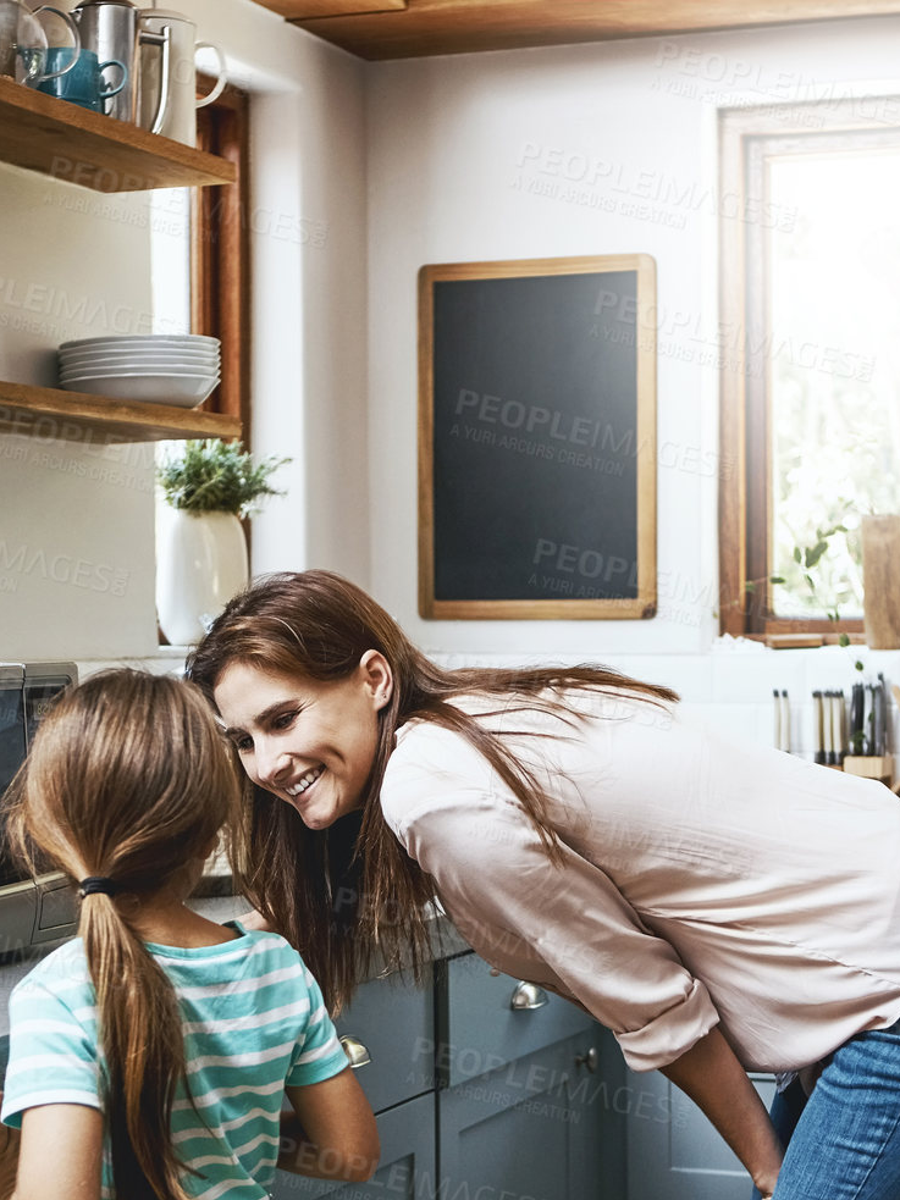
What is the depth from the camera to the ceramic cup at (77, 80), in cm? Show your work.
Edge pixels: (26, 56), (123, 89)
Real size across the line of sight ≈ 12.6 cm
Size in pixels = √((123 − 26)² + (89 − 56)²) = 102 px
Focal length ≈ 1940 px
Depth = focal length × real size / size in pixels = 1940 × 12.6 / 102 = 239.6 cm
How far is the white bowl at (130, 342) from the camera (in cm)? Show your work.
Edge pixels: (60, 344), (221, 343)
Real size across the line of sight ≈ 20.9 cm
Size in pixels = √((221 − 60)² + (344 − 343)²) = 161 px
Depth = focal length × real size / size in pixels = 1940 × 20.9 / 161 = 251.8 cm
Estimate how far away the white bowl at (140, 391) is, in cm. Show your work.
Edge pixels: (60, 383), (211, 391)
Real size across the line of sight ≈ 19.8 cm
Size in pixels = √((211 − 60)² + (391 − 383)²) = 151 px
Depth = focal length × real size / size in pixels = 1940 × 19.8 / 151 = 254.4 cm
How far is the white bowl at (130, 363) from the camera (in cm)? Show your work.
Edge pixels: (59, 365), (220, 362)
Real size across the line of sight ≈ 20.9 cm
Size in pixels = √((220 − 59)² + (365 − 362)²) = 161 px
Depth = focal length × real size / size in pixels = 1940 × 20.9 / 161 = 251.8 cm
